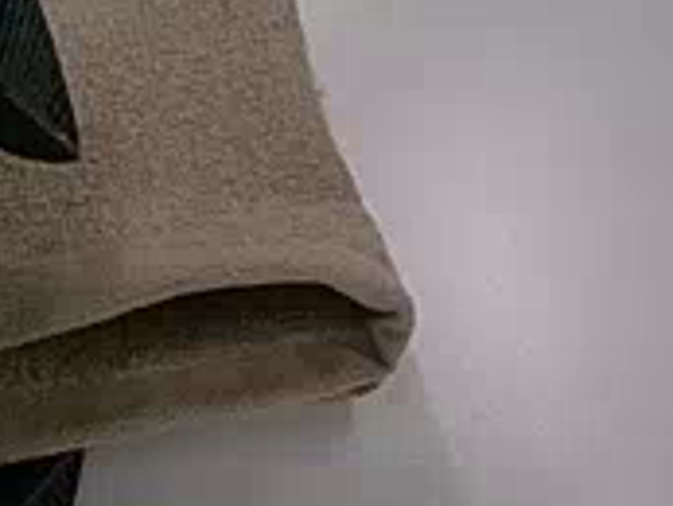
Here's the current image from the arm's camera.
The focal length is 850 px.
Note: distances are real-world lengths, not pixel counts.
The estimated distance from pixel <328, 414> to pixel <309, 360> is 1.6 centimetres.
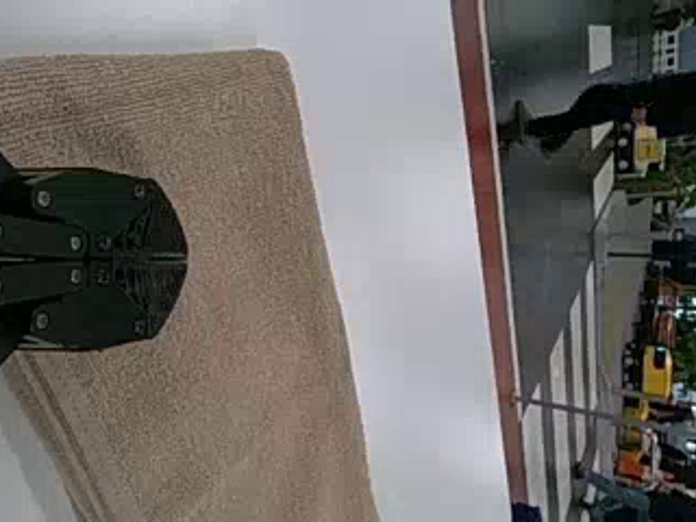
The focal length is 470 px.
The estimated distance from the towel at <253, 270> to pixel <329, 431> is 14.9 centimetres.
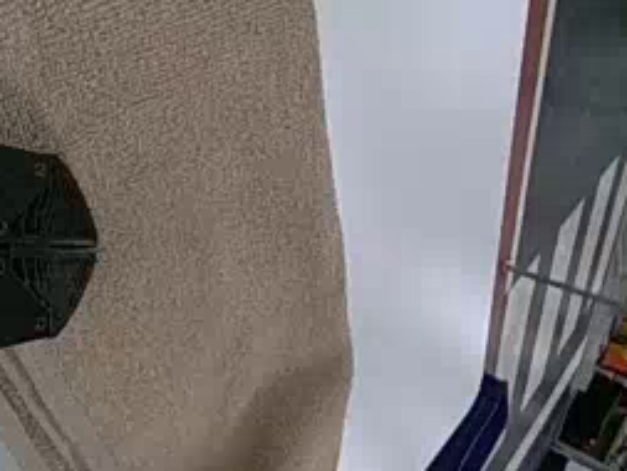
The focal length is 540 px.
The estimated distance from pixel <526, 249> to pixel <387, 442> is 368.9 centimetres.
